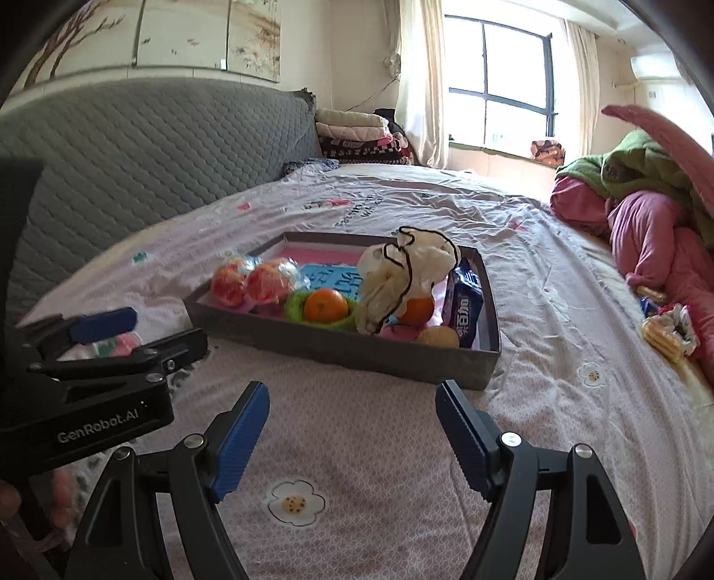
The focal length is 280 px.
Input: Does the camera see pixel x=242, y=521 from a shorter distance than the blue biscuit packet located at x=464, y=308?
Output: yes
Input: How far would I have to move to get from the blue biscuit packet located at x=464, y=308 to pixel x=127, y=293 in a straight line? A rough figure will do.
Output: 0.46m
Input: What's the depth of pixel x=127, y=293 in this frame? A rough figure will do.
Output: 0.32m
Input: Which object lies further away from the lens, pixel x=570, y=267 or pixel x=365, y=314?
Output: pixel x=570, y=267
Input: Range to pixel x=207, y=271? A rough figure will do.
Output: 0.37m
Input: Tell which is farther away: pixel x=288, y=446 or pixel x=362, y=200.
Output: pixel x=362, y=200
